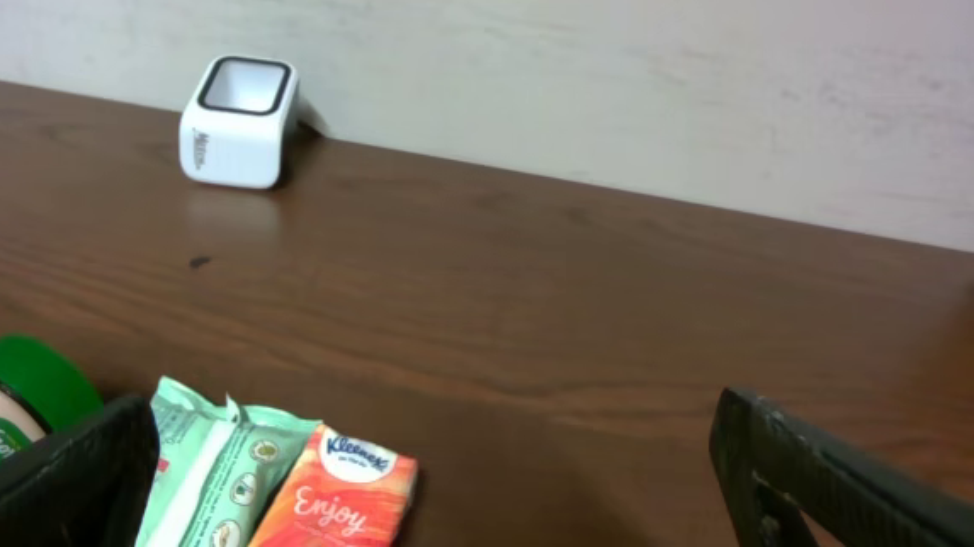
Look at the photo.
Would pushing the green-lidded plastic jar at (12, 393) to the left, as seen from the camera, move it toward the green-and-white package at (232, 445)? no
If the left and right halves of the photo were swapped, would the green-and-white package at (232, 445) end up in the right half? yes
